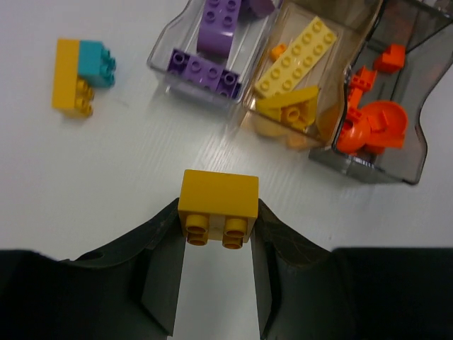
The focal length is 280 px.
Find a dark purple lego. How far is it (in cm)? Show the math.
Pixel: (219, 19)
Opposite edges: (201, 22), (234, 29)
Apparent size = √((234 - 201)² + (29 - 22)²) = 34 px
Real size ≈ 3.0 cm
Depth = focal length × real size / apparent size = 280 × 3.0 / 34 = 24.7 cm
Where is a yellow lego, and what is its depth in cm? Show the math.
Pixel: (217, 207)
Opposite edges: (178, 206), (257, 214)
Apparent size = √((257 - 178)² + (214 - 206)²) = 79 px
Real size ≈ 3.1 cm
Depth = focal length × real size / apparent size = 280 × 3.1 / 79 = 11.0 cm
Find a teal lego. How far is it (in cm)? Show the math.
Pixel: (96, 64)
Opposite edges: (96, 41), (96, 87)
Apparent size = 87 - 41 = 46 px
Real size ≈ 4.1 cm
Depth = focal length × real size / apparent size = 280 × 4.1 / 46 = 25.0 cm
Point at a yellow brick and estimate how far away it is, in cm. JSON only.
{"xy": [73, 95], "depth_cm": 23.6}
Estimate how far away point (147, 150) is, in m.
0.268
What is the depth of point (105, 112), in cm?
26.7
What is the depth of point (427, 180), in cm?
29.6
